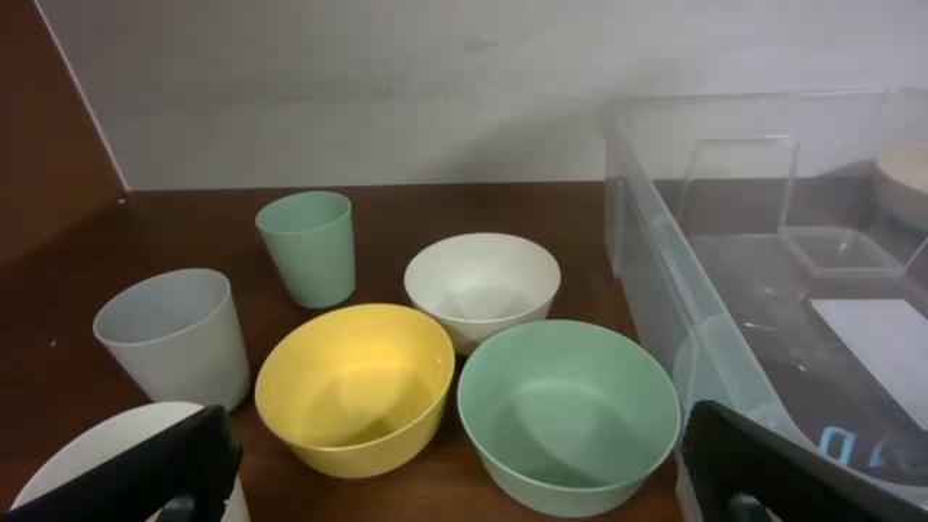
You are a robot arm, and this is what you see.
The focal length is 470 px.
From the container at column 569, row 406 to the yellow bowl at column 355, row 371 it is 14.2 centimetres.
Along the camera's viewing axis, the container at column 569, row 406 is 30.6 centimetres out.
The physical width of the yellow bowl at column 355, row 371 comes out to 10.5 centimetres.
